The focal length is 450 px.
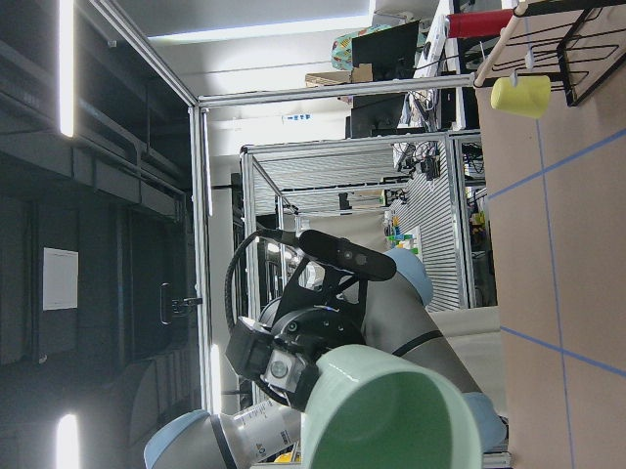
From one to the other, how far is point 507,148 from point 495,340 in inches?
37.16

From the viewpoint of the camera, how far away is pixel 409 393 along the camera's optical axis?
0.757 ft

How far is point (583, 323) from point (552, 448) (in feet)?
1.27

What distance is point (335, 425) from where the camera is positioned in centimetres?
24.5

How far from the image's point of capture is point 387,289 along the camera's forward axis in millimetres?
430

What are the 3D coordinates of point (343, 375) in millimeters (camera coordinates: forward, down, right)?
(199, 63, 13)

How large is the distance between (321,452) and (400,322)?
187mm

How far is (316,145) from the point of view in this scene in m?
2.29

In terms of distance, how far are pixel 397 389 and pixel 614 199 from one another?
713mm

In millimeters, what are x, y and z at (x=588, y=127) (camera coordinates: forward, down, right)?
(821, -193, 502)

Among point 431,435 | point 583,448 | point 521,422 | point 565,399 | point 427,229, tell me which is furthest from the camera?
point 427,229

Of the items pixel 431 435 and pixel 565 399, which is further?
pixel 565 399

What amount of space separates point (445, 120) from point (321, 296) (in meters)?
1.96

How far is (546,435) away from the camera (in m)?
1.10

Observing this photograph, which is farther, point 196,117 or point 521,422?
point 196,117

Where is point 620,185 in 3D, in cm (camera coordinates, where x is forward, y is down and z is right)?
(74.0, -7.9, 50.6)

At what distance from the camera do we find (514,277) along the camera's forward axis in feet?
4.08

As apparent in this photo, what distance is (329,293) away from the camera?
1.246 ft

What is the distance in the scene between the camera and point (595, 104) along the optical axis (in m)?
0.79

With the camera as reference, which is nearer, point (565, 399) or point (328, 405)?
point (328, 405)

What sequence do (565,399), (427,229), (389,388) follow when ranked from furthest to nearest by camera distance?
(427,229)
(565,399)
(389,388)

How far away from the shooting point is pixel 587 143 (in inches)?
32.61

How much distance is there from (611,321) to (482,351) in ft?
3.66
